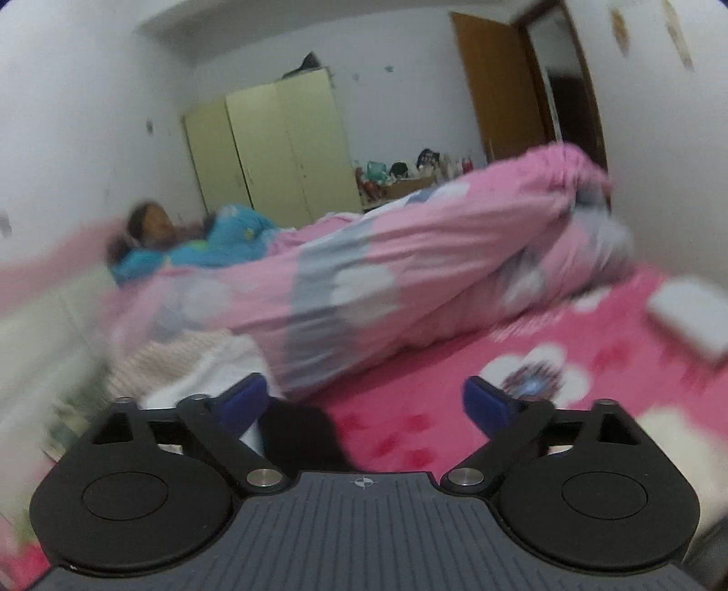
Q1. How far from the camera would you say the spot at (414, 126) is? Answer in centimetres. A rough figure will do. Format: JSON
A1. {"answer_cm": 233}

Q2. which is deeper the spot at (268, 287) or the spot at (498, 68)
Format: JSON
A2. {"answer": "spot at (498, 68)"}

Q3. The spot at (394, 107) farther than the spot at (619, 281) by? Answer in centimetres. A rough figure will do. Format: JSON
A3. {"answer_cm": 145}

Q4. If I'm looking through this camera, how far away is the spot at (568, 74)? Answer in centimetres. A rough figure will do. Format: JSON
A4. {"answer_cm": 191}

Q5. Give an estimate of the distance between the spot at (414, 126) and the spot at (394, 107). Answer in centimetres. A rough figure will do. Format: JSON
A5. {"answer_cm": 21}

